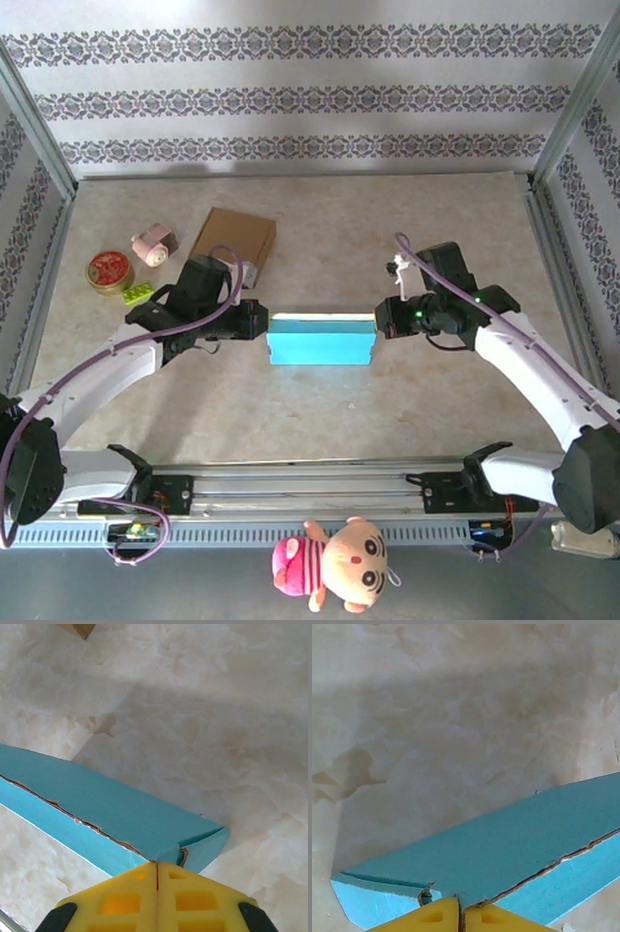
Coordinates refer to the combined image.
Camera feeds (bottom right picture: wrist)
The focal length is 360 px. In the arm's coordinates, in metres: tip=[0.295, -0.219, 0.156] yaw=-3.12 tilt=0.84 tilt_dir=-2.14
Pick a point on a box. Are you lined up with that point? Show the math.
Box: pixel (540, 838)
Where the gripper would land if lowered straight down: (382, 899)
Offset right in the picture: about 0.056 m
Offset up in the picture: about 0.025 m
Picture right, in the arm's axes = (cos(yaw), sin(yaw)) = (cos(-3.12), sin(-3.12)) = (-1.000, -0.022)
Picture up, in the arm's axes = (-sin(yaw), cos(yaw)) = (0.022, -1.000)
Move = offset right * picture right + offset up * picture up = 0.056 * (-1.000, -0.022) + 0.025 * (0.022, -1.000) = (-0.055, -0.026) m
Goal = tip + move = (0.295, -0.219) + (-0.055, -0.026) = (0.240, -0.245) m
Distance to move = sqrt((-0.055)^2 + (-0.026)^2) = 0.061 m
Lined up (within 0.02 m)? 0.061 >= 0.02, so no
